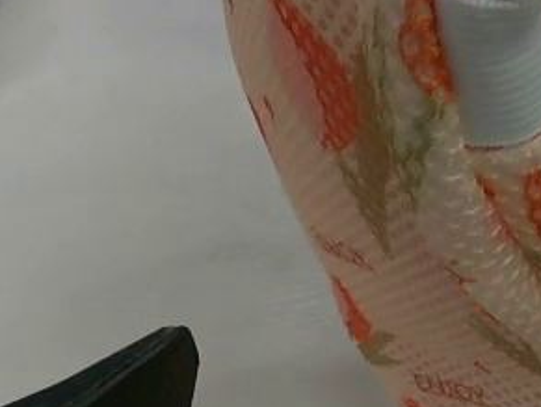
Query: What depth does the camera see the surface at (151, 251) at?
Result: 16.9 inches
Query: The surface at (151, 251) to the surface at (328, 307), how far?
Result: 4.2 inches
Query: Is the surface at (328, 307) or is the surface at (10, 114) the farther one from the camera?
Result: the surface at (10, 114)
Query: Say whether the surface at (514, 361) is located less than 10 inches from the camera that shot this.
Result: yes
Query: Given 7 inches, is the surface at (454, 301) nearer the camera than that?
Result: yes
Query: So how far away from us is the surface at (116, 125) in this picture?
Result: 18.6 inches
